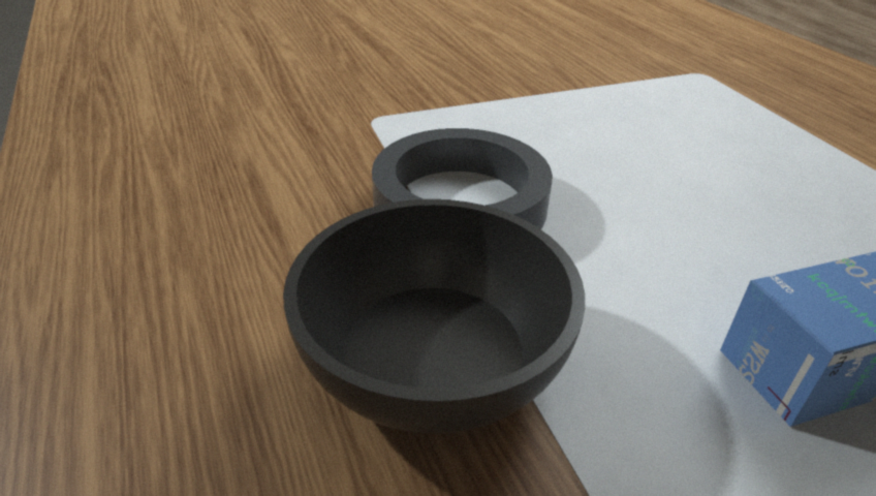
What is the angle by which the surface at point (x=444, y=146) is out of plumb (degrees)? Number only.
0
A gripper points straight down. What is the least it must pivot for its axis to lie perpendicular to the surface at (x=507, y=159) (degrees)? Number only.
90
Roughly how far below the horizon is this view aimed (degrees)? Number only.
38
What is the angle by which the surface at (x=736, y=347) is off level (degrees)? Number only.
90
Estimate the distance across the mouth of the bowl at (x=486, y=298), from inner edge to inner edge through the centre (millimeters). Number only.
107
